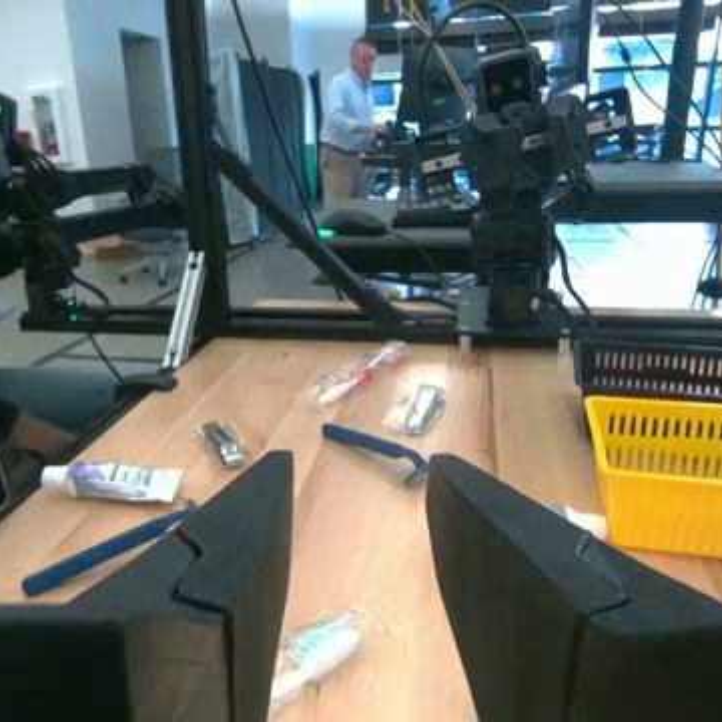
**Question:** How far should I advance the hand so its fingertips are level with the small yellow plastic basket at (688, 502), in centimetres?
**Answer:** It's 20.8 centimetres.

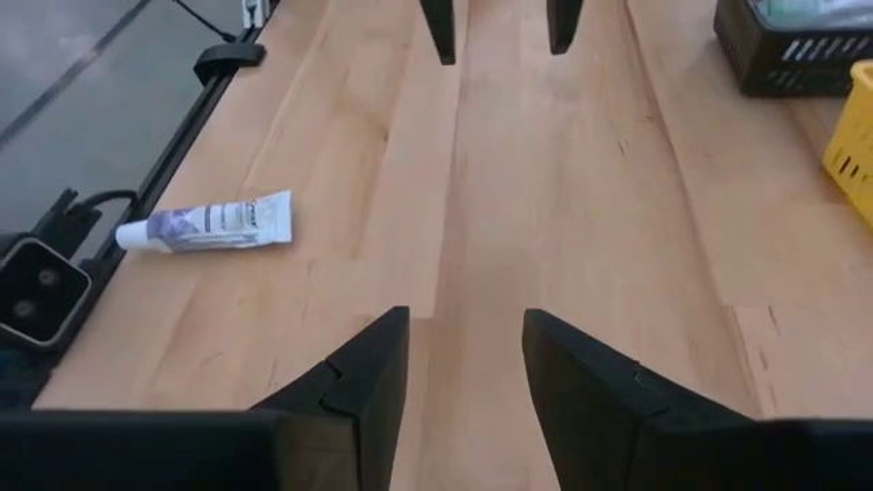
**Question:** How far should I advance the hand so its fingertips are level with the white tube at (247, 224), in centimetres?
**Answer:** It's 14.6 centimetres.

